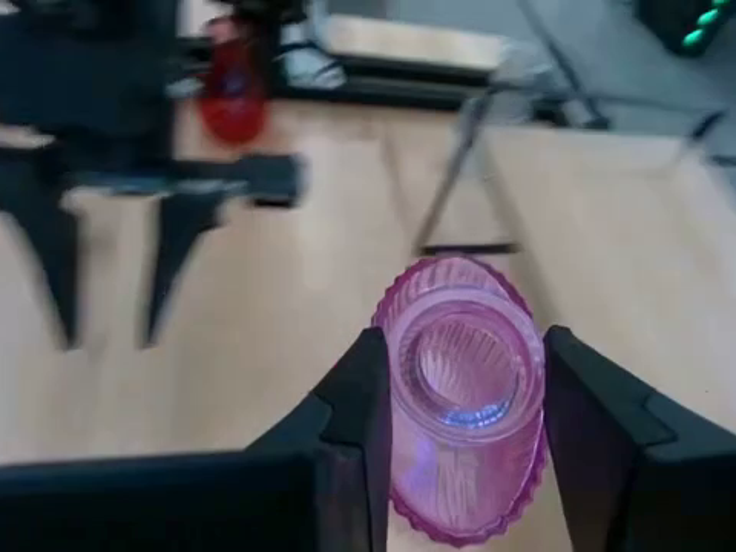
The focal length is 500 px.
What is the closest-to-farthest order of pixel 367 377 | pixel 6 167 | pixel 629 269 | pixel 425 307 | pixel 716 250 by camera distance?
1. pixel 367 377
2. pixel 425 307
3. pixel 6 167
4. pixel 629 269
5. pixel 716 250

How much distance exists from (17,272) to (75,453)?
0.480 ft

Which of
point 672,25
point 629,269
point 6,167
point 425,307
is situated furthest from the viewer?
point 672,25

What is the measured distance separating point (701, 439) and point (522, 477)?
0.043 meters

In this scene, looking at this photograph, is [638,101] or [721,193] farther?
[638,101]

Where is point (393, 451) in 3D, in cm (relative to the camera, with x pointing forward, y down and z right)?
(9.7, 3.4, 0.5)

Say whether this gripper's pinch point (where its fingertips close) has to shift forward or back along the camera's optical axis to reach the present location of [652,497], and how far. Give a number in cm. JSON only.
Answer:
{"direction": "back", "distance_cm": 4.9}

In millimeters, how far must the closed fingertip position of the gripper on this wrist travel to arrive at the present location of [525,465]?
25

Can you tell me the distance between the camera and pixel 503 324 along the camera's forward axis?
101mm

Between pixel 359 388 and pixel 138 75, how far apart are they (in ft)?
0.575

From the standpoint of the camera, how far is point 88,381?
339mm

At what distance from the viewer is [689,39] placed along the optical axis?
8.838 feet

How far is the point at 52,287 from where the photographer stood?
23.7cm

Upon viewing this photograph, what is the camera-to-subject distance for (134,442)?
1.054ft

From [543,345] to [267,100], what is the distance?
1.625ft

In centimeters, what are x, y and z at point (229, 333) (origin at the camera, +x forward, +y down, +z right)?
(37.6, 4.2, -10.1)

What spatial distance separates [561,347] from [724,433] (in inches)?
1.30

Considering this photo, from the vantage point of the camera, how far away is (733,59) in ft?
9.581

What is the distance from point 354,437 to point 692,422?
0.046 meters

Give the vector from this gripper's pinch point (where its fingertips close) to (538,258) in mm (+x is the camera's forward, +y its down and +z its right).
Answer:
(166, -28, 77)

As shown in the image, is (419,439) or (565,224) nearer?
(419,439)

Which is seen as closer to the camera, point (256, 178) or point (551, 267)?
point (256, 178)

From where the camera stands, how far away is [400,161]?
0.523 m

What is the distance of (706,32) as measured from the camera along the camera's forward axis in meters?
2.652

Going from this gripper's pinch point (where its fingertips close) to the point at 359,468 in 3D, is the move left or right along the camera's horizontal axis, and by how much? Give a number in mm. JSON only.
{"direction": "left", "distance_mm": 21}

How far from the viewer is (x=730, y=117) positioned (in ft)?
8.242

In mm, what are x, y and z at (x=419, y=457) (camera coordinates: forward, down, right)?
(99, 36, 10)
